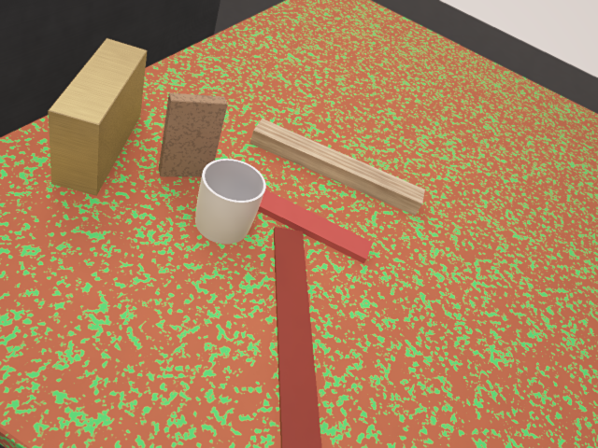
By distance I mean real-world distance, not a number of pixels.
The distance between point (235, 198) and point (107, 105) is 15.7cm.
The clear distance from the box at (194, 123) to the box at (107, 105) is 4.5cm.
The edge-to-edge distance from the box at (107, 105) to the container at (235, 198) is 9.7cm.
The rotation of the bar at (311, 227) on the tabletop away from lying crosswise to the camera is 21 deg.
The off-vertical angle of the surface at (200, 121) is 0 deg.
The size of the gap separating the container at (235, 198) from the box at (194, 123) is 4.1cm.
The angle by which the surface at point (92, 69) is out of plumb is 90 deg.
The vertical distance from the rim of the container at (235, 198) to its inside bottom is 5.7cm.
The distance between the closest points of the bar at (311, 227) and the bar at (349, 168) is 7.7cm.
